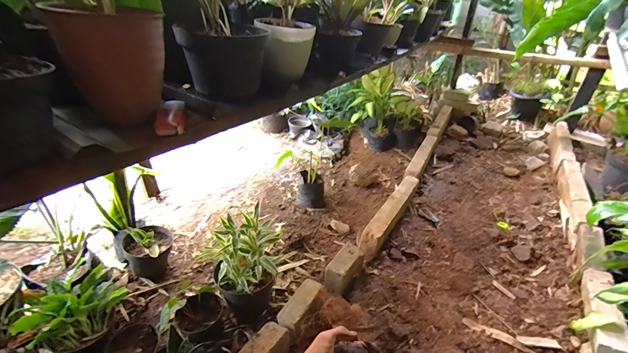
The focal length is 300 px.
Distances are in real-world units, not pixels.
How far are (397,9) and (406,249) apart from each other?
1.082 meters

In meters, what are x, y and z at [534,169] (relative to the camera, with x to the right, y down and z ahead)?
(1.361, -0.046, 1.859)

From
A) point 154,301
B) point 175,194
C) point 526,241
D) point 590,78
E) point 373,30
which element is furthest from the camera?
point 590,78

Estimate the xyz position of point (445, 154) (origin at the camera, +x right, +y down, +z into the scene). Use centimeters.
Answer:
(90.5, -15.4, 206.5)

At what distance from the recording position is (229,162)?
6.774ft

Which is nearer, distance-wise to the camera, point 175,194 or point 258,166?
point 175,194

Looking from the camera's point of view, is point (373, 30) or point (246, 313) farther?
point (373, 30)

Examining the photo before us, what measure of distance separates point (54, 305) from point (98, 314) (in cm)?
12.4

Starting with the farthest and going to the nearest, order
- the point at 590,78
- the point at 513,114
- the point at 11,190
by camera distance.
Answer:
the point at 513,114 > the point at 590,78 > the point at 11,190

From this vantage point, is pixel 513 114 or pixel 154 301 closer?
pixel 154 301

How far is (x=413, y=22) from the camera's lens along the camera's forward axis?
158.8 cm

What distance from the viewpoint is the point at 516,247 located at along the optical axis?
4.447ft

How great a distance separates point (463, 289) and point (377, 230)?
40.3 centimetres

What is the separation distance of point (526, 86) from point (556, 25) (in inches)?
64.35

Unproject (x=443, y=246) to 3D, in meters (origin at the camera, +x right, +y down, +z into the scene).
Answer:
(0.589, 0.321, 1.372)

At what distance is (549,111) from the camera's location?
232.6cm

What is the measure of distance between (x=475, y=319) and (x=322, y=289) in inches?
22.72

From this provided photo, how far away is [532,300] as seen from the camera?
1146 mm

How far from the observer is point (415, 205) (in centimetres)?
160.4

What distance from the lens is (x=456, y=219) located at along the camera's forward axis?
5.004 feet

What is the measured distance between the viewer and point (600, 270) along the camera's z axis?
109.2 centimetres

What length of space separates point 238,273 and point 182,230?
568mm

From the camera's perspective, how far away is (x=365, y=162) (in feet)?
6.700
